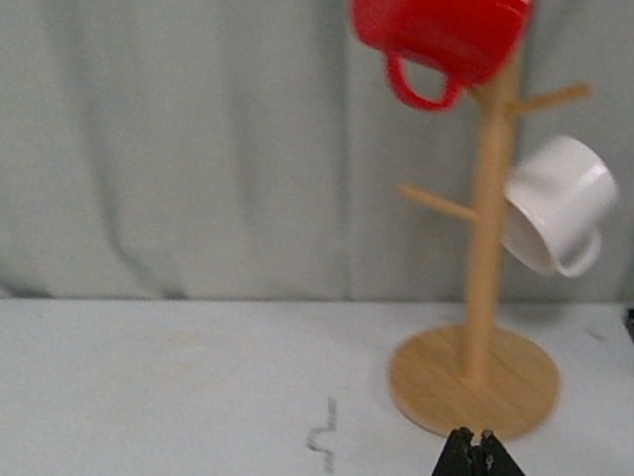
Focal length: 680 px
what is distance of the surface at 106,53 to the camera Roughly 0.487 m.
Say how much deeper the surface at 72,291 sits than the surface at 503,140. Roughly 0.221 m.
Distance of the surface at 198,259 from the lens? Roughly 0.570 m.
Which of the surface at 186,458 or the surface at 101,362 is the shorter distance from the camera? The surface at 186,458.
